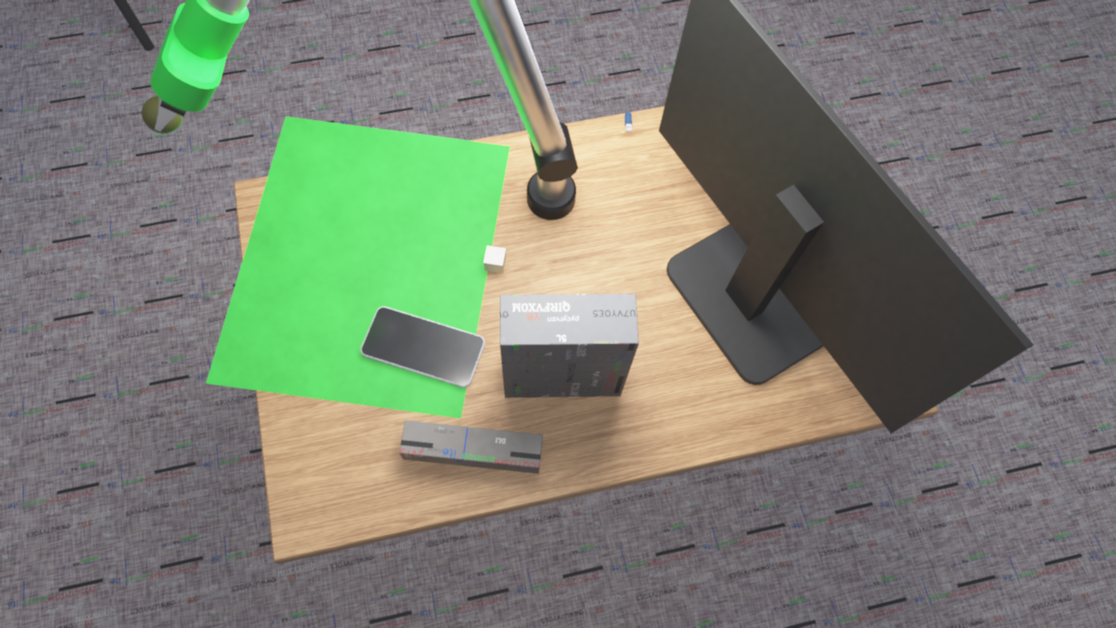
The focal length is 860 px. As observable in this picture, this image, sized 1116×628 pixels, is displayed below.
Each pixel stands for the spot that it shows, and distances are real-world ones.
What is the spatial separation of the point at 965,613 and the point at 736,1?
1.608 meters

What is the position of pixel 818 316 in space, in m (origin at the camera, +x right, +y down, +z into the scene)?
(0.323, 0.003, 1.074)

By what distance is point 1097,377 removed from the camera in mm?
2155

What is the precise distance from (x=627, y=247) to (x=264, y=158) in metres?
1.423

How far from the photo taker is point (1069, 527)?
2.014m

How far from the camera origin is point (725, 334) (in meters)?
1.191

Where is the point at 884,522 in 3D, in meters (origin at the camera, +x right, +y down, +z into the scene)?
(0.757, 0.483, 2.006)

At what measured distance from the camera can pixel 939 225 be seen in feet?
7.547

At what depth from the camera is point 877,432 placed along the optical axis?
2085 millimetres

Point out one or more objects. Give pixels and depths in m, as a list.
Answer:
- monitor [815,234]: 0.980 m
- box [567,344]: 0.966 m

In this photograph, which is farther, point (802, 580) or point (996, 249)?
point (996, 249)

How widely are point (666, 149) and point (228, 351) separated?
27.33 inches

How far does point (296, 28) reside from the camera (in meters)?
2.474

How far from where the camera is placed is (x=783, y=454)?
2058 millimetres

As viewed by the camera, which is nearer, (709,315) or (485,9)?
(485,9)

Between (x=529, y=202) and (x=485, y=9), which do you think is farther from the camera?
(x=529, y=202)

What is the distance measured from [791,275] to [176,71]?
0.726m

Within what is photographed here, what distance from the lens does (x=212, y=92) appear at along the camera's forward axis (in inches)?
33.23
